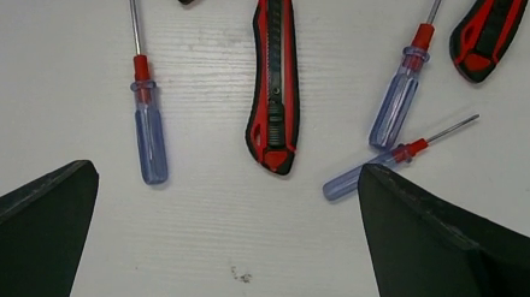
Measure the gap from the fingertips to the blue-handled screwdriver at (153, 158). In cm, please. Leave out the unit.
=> 21.9
